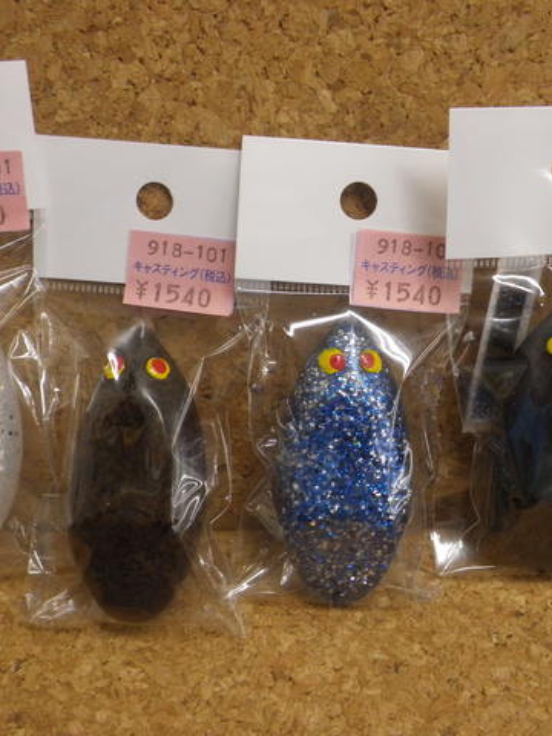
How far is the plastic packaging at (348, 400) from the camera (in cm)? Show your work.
Edges: (348, 143), (348, 606)
Actual span ≈ 9.8 cm
Span in the image = 606 - 143 = 463 px
Focal length ≈ 960 px
Depth = focal length × actual span / span in the image = 960 × 9.8 / 463 = 20.3 cm
